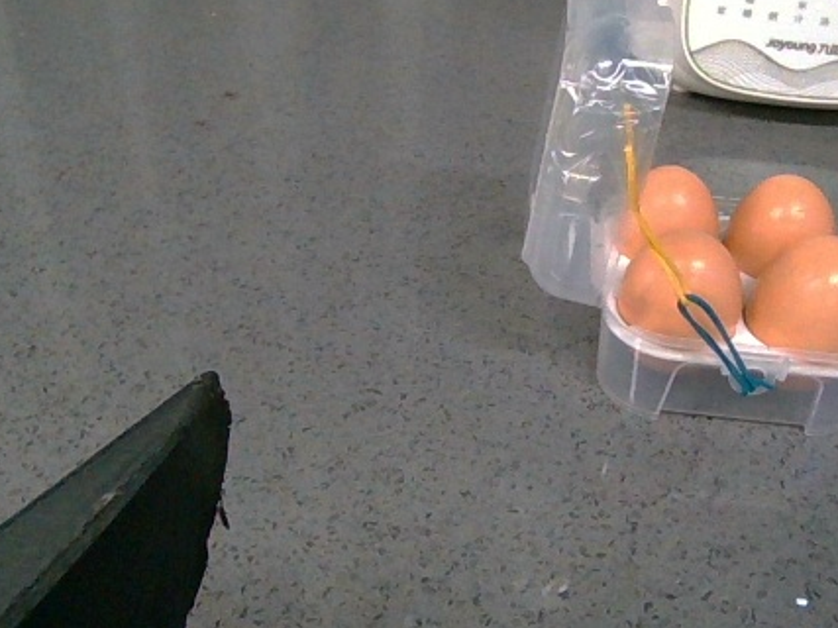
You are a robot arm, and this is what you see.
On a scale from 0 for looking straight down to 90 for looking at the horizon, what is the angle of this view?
52°

